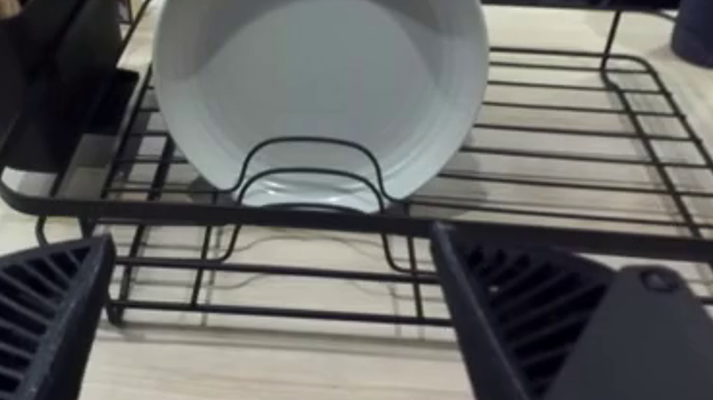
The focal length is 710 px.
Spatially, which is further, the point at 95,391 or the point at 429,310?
the point at 429,310

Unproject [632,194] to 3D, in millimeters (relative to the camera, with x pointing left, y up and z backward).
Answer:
(-167, 4, -459)

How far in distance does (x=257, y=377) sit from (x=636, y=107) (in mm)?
353

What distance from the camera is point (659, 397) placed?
0.13m

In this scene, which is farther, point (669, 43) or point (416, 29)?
point (669, 43)

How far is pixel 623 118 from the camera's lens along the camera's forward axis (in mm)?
524

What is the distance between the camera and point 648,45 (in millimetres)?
612

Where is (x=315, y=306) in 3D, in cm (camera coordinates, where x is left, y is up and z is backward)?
(2.2, -5.5, -36.7)

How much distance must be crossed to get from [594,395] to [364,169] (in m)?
0.29

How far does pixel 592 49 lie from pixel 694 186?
0.17m

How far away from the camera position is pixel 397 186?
1.324ft

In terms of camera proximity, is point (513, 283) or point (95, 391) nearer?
point (513, 283)

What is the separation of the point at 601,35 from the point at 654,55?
4.3 centimetres

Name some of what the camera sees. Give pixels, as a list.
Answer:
- rack [449, 207]

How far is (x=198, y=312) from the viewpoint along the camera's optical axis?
356 millimetres

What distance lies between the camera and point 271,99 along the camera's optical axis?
1.283 ft

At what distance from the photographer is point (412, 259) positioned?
385 millimetres

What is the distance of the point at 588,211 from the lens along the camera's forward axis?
0.44 m
